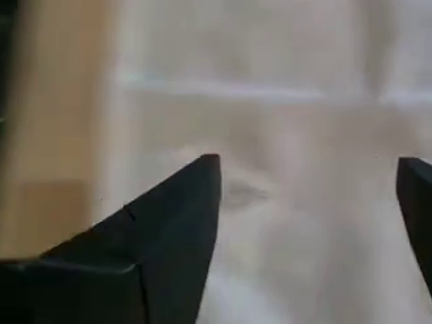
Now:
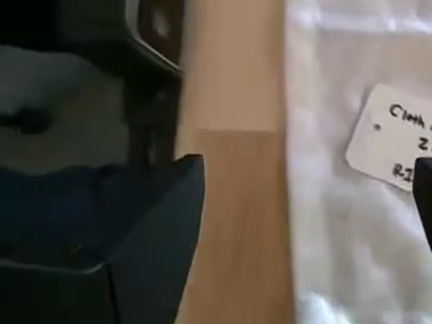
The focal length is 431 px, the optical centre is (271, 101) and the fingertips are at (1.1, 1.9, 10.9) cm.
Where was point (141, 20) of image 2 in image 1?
out of view
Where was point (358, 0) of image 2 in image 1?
[176, 64]
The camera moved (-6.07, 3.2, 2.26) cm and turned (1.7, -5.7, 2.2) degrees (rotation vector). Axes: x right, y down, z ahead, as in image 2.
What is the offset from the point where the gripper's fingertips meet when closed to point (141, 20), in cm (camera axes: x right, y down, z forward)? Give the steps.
Match in image 1: out of view, so can't triangulate
Estimated depth ≈ 13.9 cm
Right of the camera = (x - centre x) · depth / focal length = (141 - 271) · 13.9 / 431 = -4.2 cm
Down from the camera = (y - centre y) · depth / focal length = (20 - 101) · 13.9 / 431 = -2.6 cm
From the fingertips = (right, down, depth) - fingertips = (-4.2, -2.6, 13.9) - (1.1, 1.9, 10.9) = (-5.3, -4.5, 3.0) cm
Between the fingers? no
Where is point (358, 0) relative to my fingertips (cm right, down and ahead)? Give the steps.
Match in image 1: (176, 64)
Lens distortion: small
Corrected for the turn = (176, 64) rotated by (-1.7, 5.7, -2.2) degrees = (219, 80)
Disparity in x = 219 - 358 = -139 px
Pixels from centre = 219 - 271 = -52 px
Depth = (focal length · move right - pixels from centre · move ahead) / disparity = (431 · (-6.07) - (-52) · 2.26) / (-139) = (-2616.17 - (-117.52)) / (-139) = -2498.65 / (-139) = 18.0 cm
Right of the camera = (x - centre x) · depth / focal length = (358 - 271) · 18.0 / 431 = 3.6 cm
Down from the camera = (y - centre y) · depth / focal length = (0 - 101) · 18.0 / 431 = -4.2 cm
From the fingertips = (right, down, depth) - fingertips = (3.6, -4.2, 18.0) - (1.1, 1.9, 10.9) = (2.5, -6.1, 7.1) cm
Between the fingers? no
